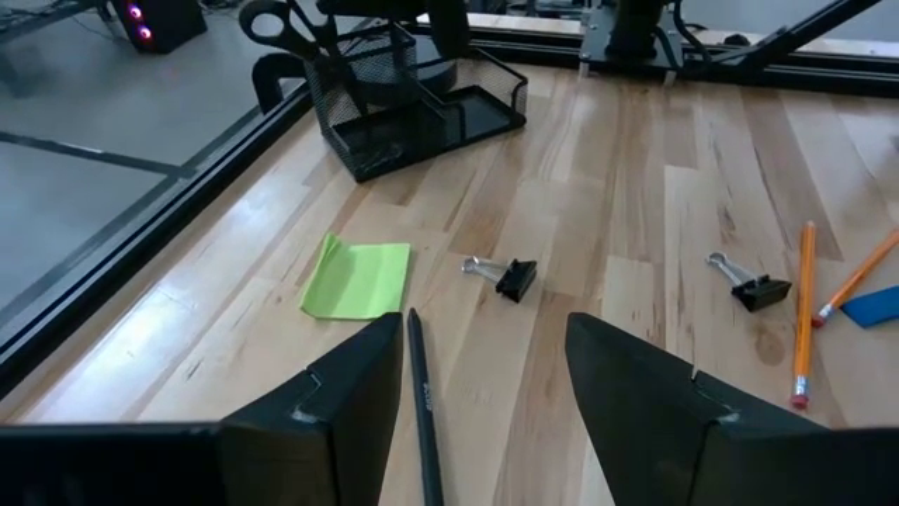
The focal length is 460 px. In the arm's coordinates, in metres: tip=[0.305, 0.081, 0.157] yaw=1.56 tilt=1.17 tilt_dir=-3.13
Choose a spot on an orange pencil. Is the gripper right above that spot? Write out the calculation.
Orange pencil: at (844, 288)
Going straight down, the gripper lands: below the picture
Error right in the picture ≈ 0.268 m
Error up in the picture ≈ 0.158 m
Picture right, in the arm's axes = (cos(yaw), sin(yaw)) = (cos(1.56), sin(1.56)) = (0.011, 1.000)
Picture up, in the arm's axes = (-sin(yaw), cos(yaw)) = (-1.000, 0.011)
Move = error right × picture right + error up × picture up = 0.268 × (0.011, 1.000) + 0.158 × (-1.000, 0.011) = (-0.155, 0.270) m
New position = tip + move = (0.305, 0.081) + (-0.155, 0.270) = (0.150, 0.351) m
Length of the move = √((-0.155)² + 0.270²) = 0.311 m
Lined up (within 0.02 m)? 0.311 ≥ 0.02, so no
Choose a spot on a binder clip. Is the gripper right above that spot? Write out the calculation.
Binder clip: at (513, 281)
Going straight down, the gripper lands: below the picture
Error right in the picture ≈ 0.028 m
Error up in the picture ≈ 0.169 m
Picture right, in the arm's axes = (cos(yaw), sin(yaw)) = (cos(1.56), sin(1.56)) = (0.011, 1.000)
Picture up, in the arm's axes = (-sin(yaw), cos(yaw)) = (-1.000, 0.011)
Move = error right × picture right + error up × picture up = 0.028 × (0.011, 1.000) + 0.169 × (-1.000, 0.011) = (-0.169, 0.030) m
New position = tip + move = (0.305, 0.081) + (-0.169, 0.030) = (0.136, 0.111) m
Length of the move = √((-0.169)² + 0.030²) = 0.172 m
Lined up (within 0.02 m)? 0.172 ≥ 0.02, so no
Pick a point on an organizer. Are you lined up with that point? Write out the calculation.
Organizer: at (403, 110)
Going straight down, the gripper lands: below the picture
Error right in the picture ≈ -0.069 m
Error up in the picture ≈ 0.400 m
Picture right, in the arm's axes = (cos(yaw), sin(yaw)) = (cos(1.56), sin(1.56)) = (0.011, 1.000)
Picture up, in the arm's axes = (-sin(yaw), cos(yaw)) = (-1.000, 0.011)
Move = error right × picture right + error up × picture up = -0.069 × (0.011, 1.000) + 0.400 × (-1.000, 0.011) = (-0.401, -0.065) m
New position = tip + move = (0.305, 0.081) + (-0.401, -0.065) = (-0.096, 0.016) m
Length of the move = √((-0.401)² + (-0.065)²) = 0.406 m
Lined up (within 0.02 m)? 0.406 ≥ 0.02, so no
